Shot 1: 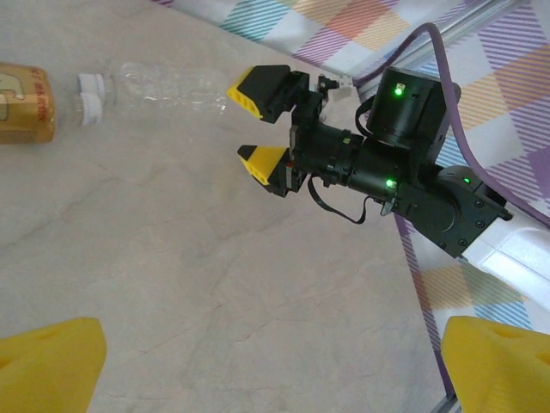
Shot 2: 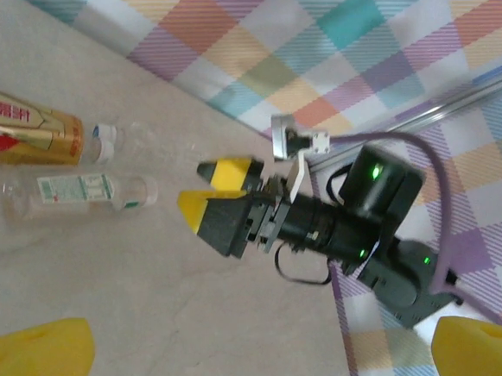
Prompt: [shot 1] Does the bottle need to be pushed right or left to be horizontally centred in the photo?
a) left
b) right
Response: b) right

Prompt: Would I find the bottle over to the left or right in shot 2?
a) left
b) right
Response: a) left

